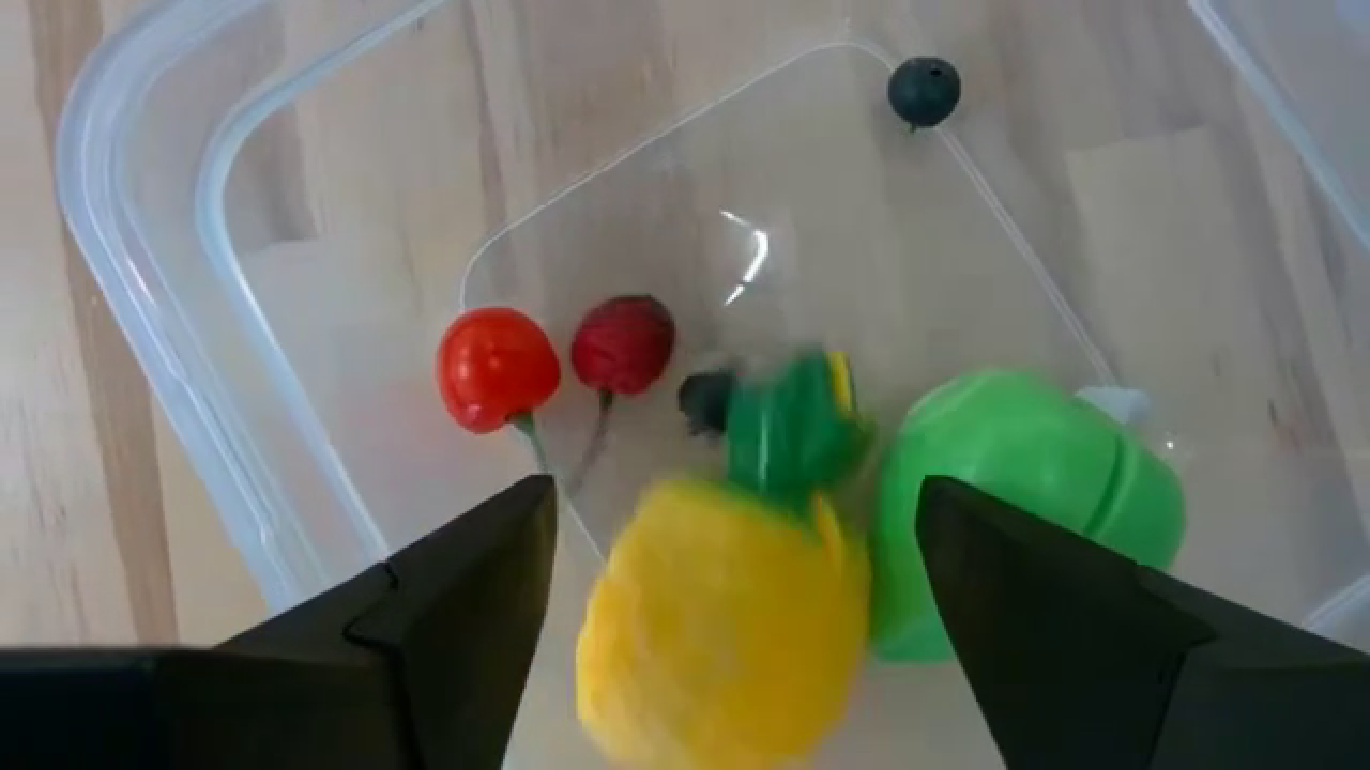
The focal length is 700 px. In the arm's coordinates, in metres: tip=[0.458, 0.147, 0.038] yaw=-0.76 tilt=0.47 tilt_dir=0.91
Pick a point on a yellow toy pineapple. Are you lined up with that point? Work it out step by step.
Yellow toy pineapple: at (724, 621)
Going straight down, the gripper lands at: (752, 510)
Offset right in the picture ≈ -0.005 m
Offset up in the picture ≈ -0.018 m
Picture right, in the arm's axes = (cos(yaw), sin(yaw)) = (cos(-0.76), sin(-0.76)) = (0.725, -0.689)
Picture up, in the arm's axes = (-sin(yaw), cos(yaw)) = (0.689, 0.725)
Move = offset right * picture right + offset up * picture up = -0.005 * (0.725, -0.689) + (-0.018) * (0.689, 0.725) = (-0.016, -0.010) m
New position = tip + move = (0.458, 0.147) + (-0.016, -0.010) = (0.442, 0.137) m
Length of the move = sqrt((-0.016)^2 + (-0.010)^2) = 0.019 m
Lined up (within 0.02 m)? 0.019 < 0.02, so yes
